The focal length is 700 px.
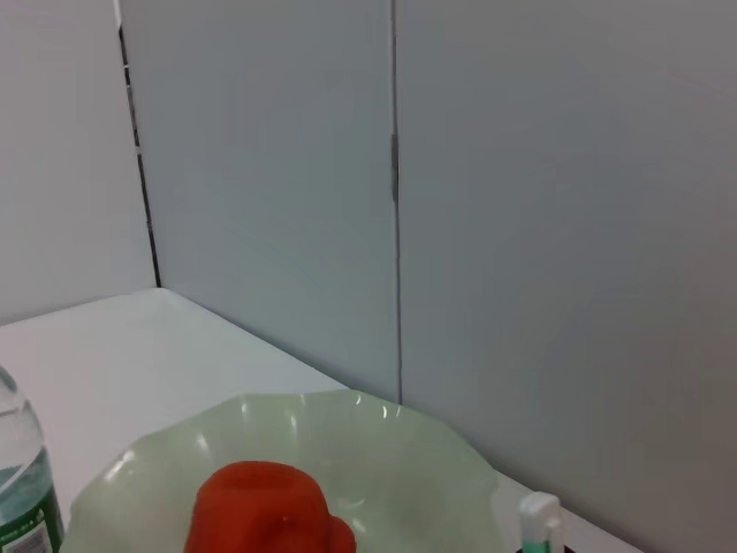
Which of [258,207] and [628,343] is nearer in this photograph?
[628,343]

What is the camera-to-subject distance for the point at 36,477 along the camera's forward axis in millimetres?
316

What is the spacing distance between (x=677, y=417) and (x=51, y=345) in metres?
0.567

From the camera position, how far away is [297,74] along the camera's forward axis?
1.770 ft

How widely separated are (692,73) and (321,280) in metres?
0.341

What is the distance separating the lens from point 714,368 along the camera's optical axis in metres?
0.352

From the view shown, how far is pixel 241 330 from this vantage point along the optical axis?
0.701m

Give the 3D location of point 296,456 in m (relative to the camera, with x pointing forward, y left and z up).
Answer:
(0.436, 0.050, -0.111)

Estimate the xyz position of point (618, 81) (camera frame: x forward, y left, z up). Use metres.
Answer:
(0.350, -0.121, 0.098)

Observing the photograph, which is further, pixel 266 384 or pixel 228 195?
pixel 228 195

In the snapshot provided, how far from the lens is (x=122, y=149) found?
77.2 centimetres

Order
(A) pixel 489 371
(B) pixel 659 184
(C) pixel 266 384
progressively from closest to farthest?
1. (B) pixel 659 184
2. (A) pixel 489 371
3. (C) pixel 266 384

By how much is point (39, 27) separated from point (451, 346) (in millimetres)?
524

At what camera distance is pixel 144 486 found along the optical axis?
39.4cm

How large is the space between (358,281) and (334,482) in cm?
17.1

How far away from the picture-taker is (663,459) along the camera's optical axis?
386 mm

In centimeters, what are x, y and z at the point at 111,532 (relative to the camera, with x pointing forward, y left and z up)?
(35.6, 13.4, -12.8)

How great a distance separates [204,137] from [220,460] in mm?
355

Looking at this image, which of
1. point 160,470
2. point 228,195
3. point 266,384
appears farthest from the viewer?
point 228,195

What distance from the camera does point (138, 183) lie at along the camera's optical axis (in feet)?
2.598

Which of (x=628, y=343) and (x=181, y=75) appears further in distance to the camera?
(x=181, y=75)

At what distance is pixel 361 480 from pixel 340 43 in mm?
299

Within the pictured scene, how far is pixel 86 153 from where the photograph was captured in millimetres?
751
